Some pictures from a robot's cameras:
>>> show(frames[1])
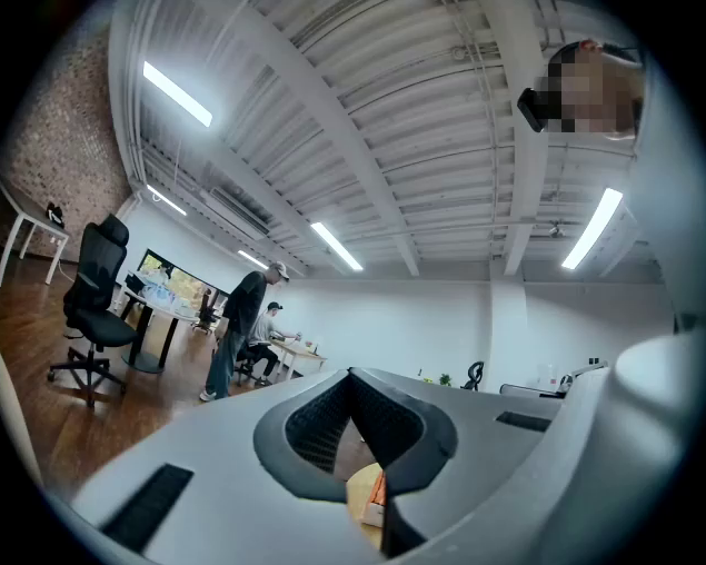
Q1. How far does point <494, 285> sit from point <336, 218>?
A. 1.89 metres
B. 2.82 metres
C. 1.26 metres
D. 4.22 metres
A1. B. 2.82 metres

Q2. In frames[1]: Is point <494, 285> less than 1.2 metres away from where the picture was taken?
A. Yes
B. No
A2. B. No

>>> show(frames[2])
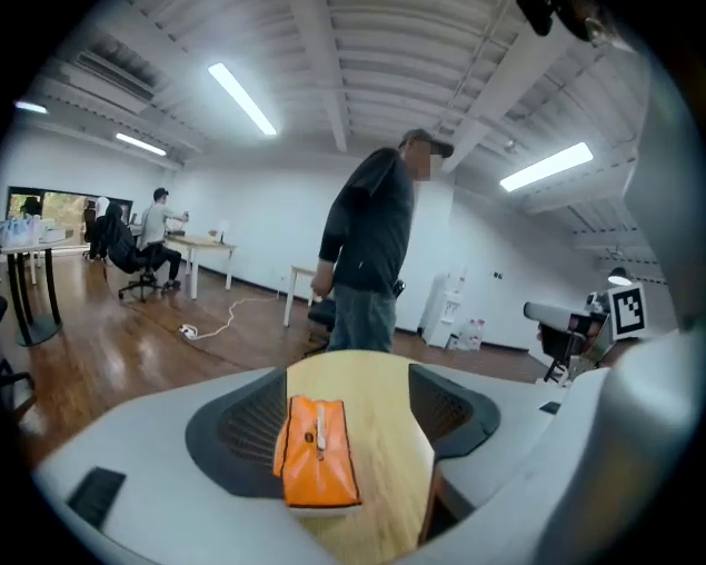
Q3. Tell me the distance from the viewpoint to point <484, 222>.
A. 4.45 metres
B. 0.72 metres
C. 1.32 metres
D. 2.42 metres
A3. D. 2.42 metres

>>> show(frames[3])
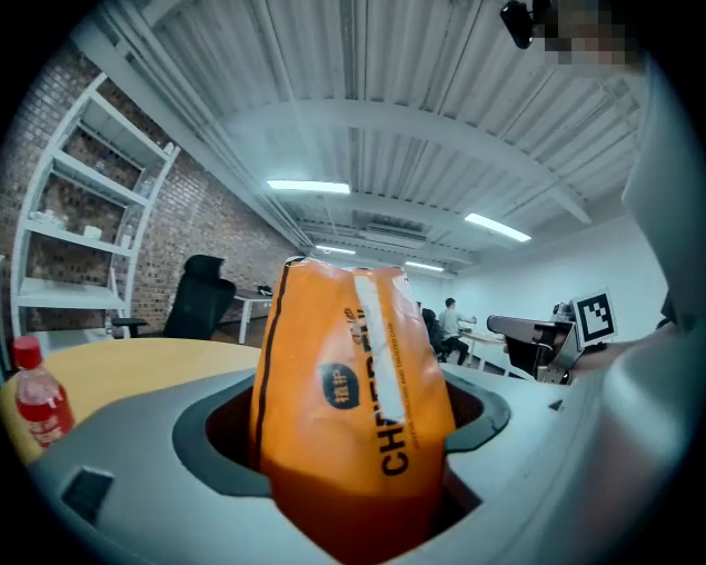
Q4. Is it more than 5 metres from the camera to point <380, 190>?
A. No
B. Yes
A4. A. No

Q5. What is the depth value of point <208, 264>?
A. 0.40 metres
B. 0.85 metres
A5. B. 0.85 metres

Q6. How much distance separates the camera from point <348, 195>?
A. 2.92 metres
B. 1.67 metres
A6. A. 2.92 metres

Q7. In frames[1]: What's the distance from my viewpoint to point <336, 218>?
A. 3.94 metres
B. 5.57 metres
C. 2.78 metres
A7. C. 2.78 metres

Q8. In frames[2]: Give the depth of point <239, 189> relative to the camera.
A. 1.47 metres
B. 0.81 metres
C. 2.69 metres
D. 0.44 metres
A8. C. 2.69 metres

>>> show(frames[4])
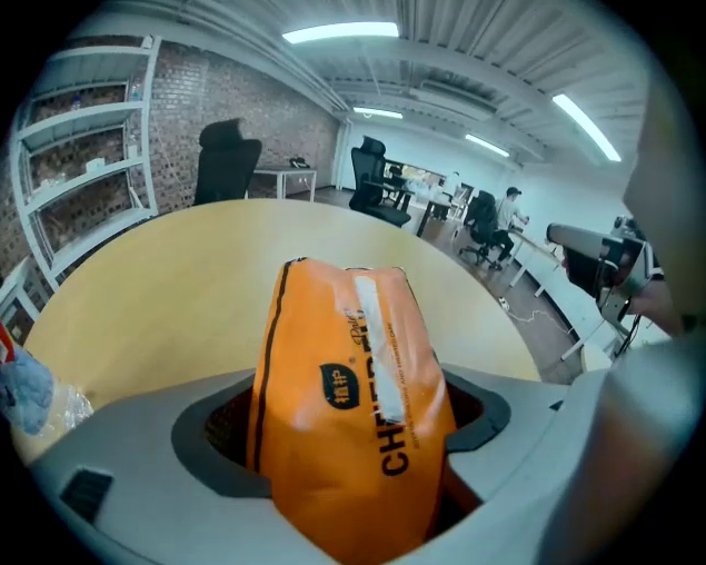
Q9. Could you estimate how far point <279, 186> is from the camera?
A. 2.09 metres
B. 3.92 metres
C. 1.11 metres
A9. A. 2.09 metres

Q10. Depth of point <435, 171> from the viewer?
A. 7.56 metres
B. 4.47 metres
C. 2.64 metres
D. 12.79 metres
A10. B. 4.47 metres

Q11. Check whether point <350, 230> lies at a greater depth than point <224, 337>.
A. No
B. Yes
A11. B. Yes

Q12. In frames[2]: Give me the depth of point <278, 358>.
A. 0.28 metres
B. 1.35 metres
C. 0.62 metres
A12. B. 1.35 metres

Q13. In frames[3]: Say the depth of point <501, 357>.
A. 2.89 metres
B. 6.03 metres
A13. A. 2.89 metres

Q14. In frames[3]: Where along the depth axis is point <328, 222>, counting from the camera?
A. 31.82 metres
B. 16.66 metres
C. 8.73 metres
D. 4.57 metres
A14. D. 4.57 metres

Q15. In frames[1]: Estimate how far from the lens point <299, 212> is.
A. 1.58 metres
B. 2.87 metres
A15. B. 2.87 metres

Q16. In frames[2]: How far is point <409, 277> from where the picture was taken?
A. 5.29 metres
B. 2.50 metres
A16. B. 2.50 metres

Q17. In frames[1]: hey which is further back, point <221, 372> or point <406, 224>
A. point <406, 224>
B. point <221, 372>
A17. A. point <406, 224>

